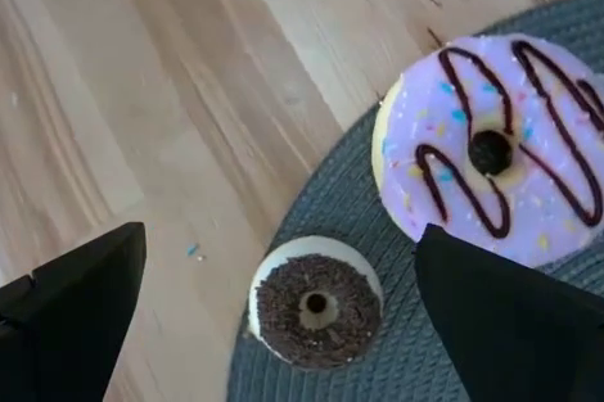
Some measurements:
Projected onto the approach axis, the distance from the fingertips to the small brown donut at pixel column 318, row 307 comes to 1 in.
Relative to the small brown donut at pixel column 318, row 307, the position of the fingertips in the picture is higher.
